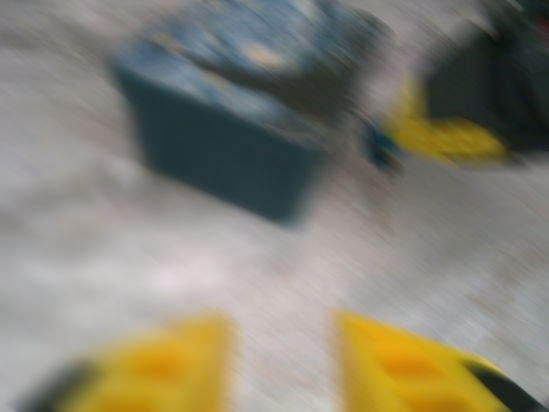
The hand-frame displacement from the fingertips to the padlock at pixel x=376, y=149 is 2 inches right, 0 inches up and 6 inches forward.
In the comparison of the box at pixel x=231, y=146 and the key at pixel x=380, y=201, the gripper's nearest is the box.
